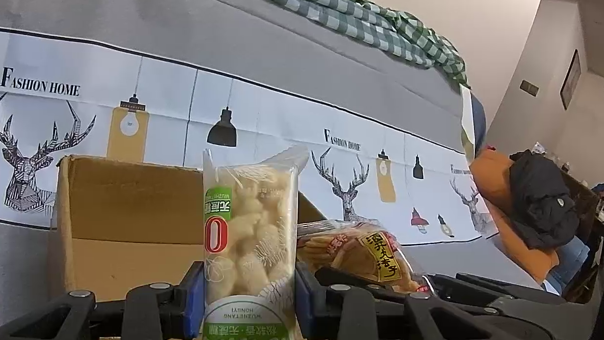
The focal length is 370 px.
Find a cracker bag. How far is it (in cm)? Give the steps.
Location: (249, 201)
Edge pixels: (205, 258), (295, 259)
Apparent size = sqrt((295 - 205)^2 + (259 - 258)^2) = 90 px
True size ≈ 3.5 cm
Depth = focal length * true size / apparent size = 370 * 3.5 / 90 = 14.4 cm
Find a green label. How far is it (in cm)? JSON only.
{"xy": [243, 334], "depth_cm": 13.0}
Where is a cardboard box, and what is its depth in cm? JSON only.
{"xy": [126, 221], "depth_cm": 38.2}
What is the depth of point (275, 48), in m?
0.667
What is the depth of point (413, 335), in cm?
8.0
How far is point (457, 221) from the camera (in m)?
0.983
